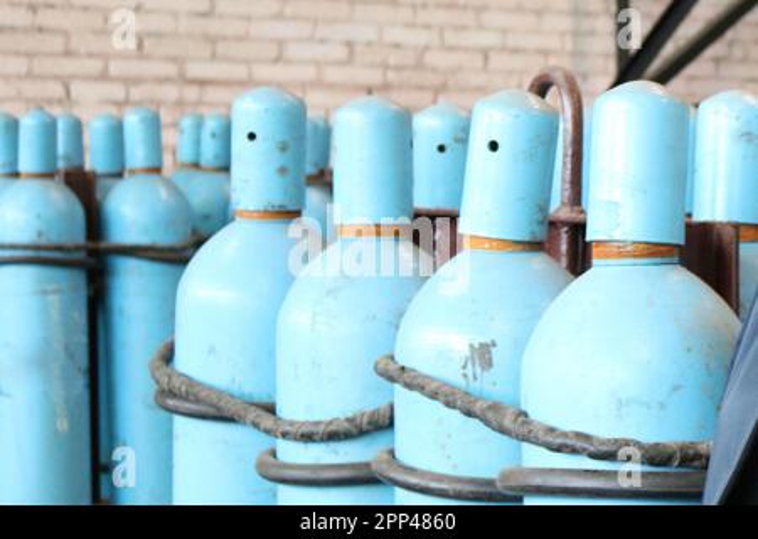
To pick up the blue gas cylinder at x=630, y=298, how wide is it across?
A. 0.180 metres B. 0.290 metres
A. 0.180 metres
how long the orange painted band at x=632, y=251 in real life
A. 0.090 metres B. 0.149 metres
A. 0.090 metres
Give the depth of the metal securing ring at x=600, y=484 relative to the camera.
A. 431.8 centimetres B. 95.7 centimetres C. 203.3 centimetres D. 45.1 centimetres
C. 203.3 centimetres
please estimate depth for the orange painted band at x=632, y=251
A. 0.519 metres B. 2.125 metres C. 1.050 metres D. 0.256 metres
B. 2.125 metres
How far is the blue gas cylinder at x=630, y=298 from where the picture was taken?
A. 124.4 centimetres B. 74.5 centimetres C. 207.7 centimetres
C. 207.7 centimetres
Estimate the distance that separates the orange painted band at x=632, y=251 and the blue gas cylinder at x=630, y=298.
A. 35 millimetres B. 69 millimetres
B. 69 millimetres
